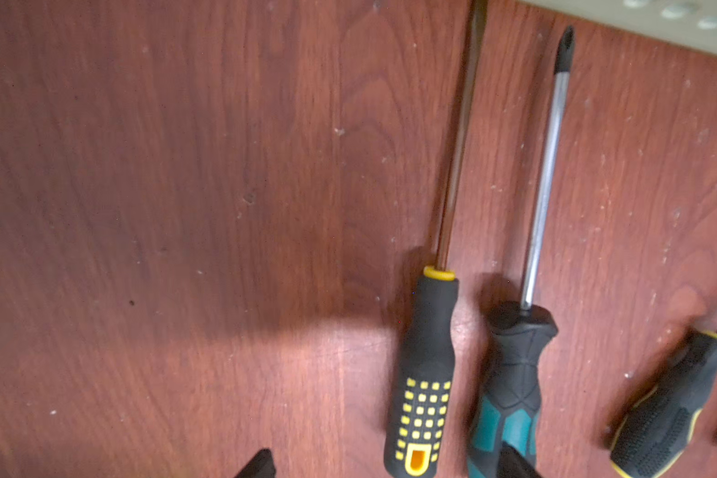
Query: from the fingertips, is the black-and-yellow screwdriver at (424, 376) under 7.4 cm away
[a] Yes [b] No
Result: a
